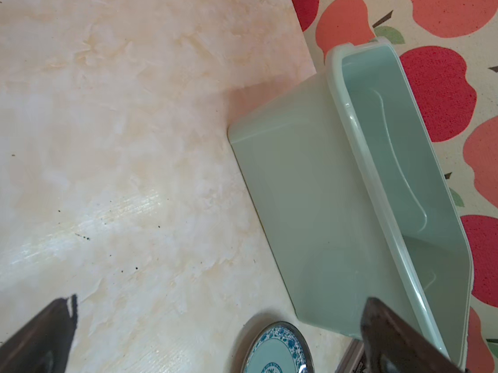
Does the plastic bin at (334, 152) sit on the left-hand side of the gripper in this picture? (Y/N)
N.
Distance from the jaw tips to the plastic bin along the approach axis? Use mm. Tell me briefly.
The plastic bin: 230 mm.
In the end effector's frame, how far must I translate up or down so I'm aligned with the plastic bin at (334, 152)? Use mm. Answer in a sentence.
Go 71 mm down.
